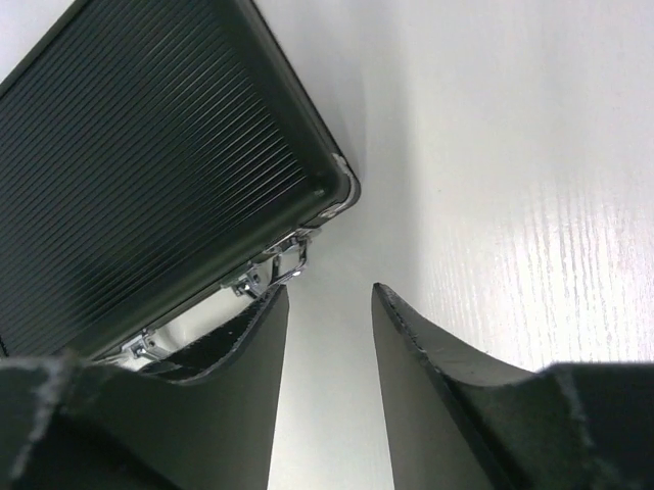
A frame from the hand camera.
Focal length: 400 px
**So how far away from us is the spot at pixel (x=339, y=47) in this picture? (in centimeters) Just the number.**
26.6

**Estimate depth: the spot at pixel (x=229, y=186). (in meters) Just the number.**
0.229

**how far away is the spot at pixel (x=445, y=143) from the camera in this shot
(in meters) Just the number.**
0.247

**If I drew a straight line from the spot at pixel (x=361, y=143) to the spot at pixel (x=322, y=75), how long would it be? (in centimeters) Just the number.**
5.5

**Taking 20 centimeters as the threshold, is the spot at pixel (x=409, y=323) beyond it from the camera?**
No

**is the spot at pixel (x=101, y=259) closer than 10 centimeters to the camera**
No

